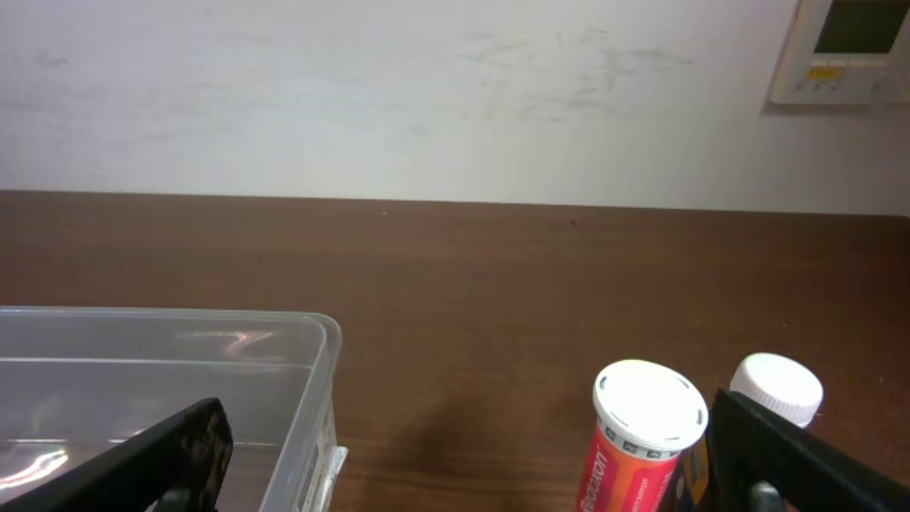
What's the approach-axis offset to the bottle located at (772, 379) from the fingertips in cm? Answer: ~7.8cm
Approach-axis distance from fingertips to the container located at (105, 369), please. (in cm) Answer: ~13.5cm
You're trying to reach the bottle located at (772, 379). Move left or right? Answer: Right
What left-right shift would put the TCP in line with the container located at (105, 369) in cm? Answer: 19.6cm to the left
